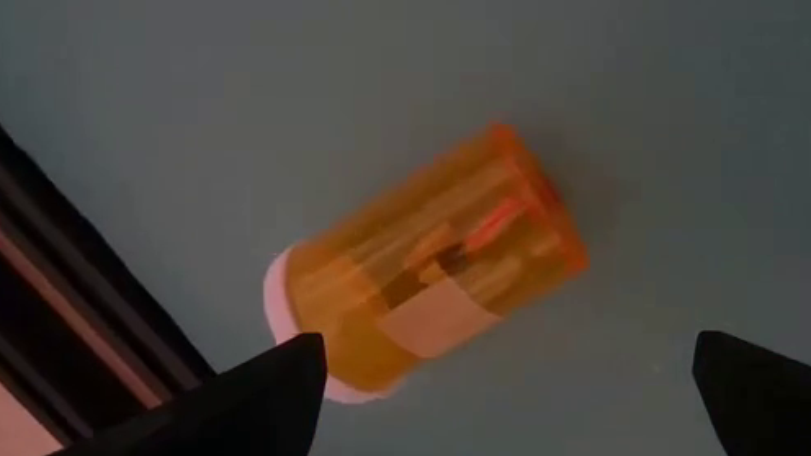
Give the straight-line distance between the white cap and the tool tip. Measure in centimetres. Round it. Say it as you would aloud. five centimetres
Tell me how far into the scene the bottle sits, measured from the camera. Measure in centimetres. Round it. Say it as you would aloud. ten centimetres
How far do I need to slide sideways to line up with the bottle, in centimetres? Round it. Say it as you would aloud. left by one centimetre
